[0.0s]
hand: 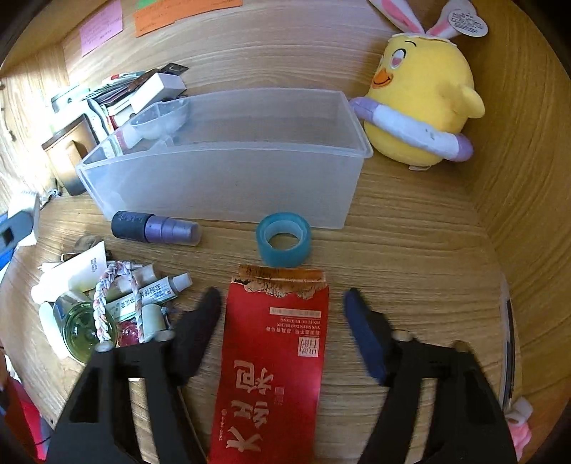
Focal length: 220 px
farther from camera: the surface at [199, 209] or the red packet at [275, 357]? The surface at [199, 209].
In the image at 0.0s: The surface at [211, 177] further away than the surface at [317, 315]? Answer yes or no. Yes.
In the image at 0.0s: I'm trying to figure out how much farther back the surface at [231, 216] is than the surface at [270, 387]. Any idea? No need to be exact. 3 inches.
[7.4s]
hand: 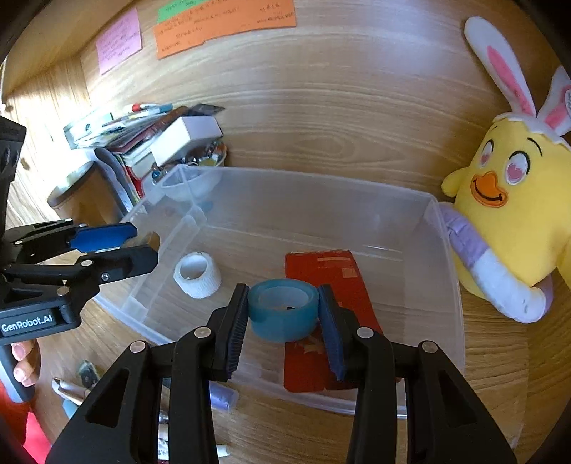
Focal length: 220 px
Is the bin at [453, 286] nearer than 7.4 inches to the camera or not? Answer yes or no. Yes.
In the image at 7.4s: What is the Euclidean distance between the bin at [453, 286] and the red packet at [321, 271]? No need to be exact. 4 inches.
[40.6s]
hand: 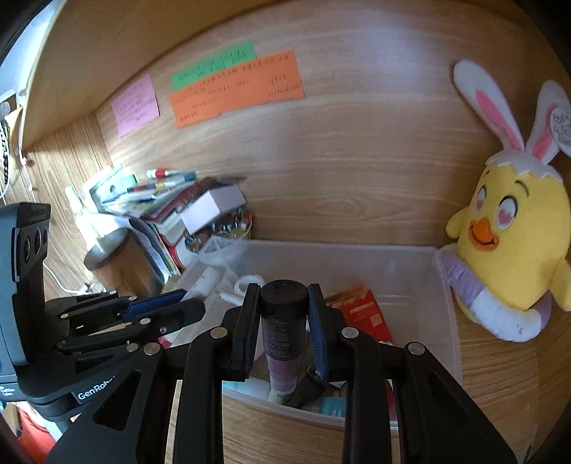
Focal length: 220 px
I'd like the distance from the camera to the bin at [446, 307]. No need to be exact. 5 inches.
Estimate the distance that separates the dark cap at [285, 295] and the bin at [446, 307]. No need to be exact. 5 inches.
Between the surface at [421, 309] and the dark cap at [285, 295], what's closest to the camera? The dark cap at [285, 295].
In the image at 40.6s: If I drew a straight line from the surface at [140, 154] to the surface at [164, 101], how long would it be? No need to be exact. 5 inches.
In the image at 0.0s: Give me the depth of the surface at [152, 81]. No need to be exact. 9 inches.
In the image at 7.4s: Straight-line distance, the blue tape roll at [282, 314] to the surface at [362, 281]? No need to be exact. 3 inches.
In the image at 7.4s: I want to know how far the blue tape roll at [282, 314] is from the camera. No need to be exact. 4 inches.
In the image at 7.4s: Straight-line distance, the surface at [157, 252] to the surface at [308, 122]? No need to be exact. 8 inches.
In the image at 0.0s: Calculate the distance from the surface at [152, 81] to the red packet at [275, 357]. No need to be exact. 15 inches.
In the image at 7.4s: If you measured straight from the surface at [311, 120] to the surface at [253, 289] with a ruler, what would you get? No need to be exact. 8 inches.
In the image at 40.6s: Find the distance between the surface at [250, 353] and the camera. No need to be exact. 3 inches.
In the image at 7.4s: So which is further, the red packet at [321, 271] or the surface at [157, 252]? The red packet at [321, 271].
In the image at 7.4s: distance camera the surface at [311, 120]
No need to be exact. 9 inches.
